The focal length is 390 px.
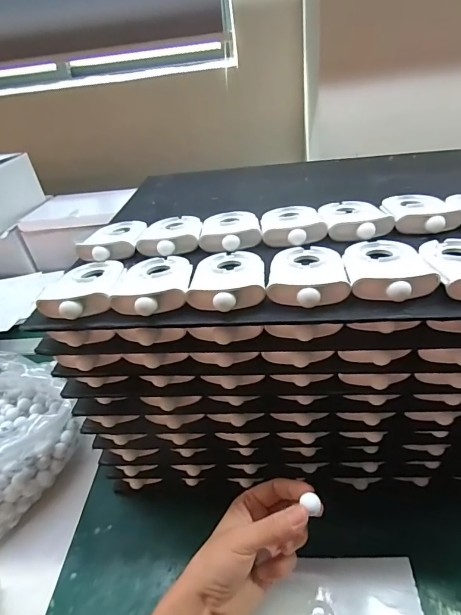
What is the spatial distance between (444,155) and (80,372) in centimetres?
52.3

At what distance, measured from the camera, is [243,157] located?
172.6 cm

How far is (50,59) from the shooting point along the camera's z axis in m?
1.517

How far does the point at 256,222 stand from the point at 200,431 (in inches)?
8.40

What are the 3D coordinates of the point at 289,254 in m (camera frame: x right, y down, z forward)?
(0.051, -0.045, 0.332)

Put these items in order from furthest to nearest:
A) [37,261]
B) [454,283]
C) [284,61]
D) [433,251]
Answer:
1. [284,61]
2. [37,261]
3. [433,251]
4. [454,283]

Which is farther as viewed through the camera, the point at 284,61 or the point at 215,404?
the point at 284,61

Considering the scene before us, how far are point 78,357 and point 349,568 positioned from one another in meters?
0.312

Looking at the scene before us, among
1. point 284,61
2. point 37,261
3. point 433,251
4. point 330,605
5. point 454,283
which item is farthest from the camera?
point 284,61

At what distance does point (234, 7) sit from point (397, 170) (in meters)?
1.223

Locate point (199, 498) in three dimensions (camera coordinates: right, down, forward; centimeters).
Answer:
(-3.3, 20.4, 42.2)

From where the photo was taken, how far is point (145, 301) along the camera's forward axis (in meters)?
0.285

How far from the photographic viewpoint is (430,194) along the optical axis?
0.398 meters

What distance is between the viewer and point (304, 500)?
12.38 inches

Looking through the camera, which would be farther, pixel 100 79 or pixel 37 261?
pixel 100 79

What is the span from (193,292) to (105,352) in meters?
0.096

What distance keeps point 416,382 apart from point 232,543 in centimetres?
19.5

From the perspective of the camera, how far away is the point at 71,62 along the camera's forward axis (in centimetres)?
155.6

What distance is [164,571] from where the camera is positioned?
38.0 cm

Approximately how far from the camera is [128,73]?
61.98 inches

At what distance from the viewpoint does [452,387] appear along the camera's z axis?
1.003ft

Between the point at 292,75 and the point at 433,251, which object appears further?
the point at 292,75

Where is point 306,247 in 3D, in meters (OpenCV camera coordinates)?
(0.066, -0.052, 0.339)
